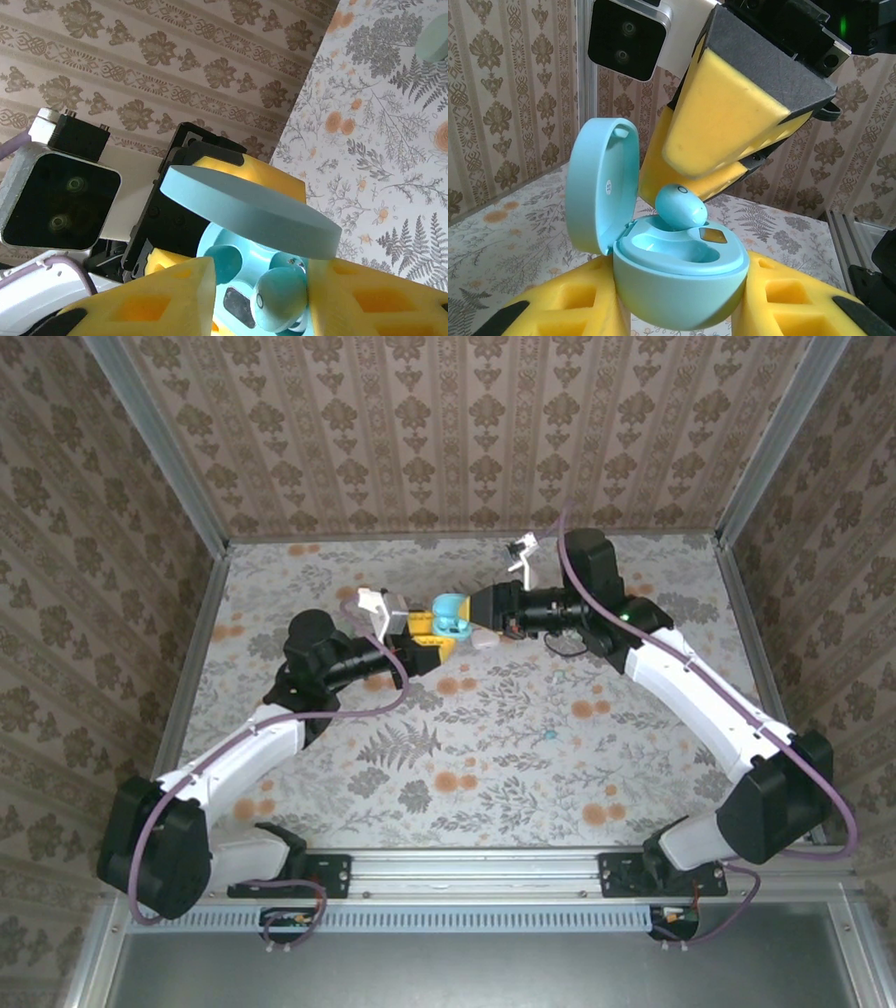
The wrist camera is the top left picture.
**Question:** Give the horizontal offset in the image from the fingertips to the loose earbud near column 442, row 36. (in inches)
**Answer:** right 8.9

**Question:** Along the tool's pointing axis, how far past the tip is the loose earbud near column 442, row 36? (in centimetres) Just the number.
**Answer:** 34.2

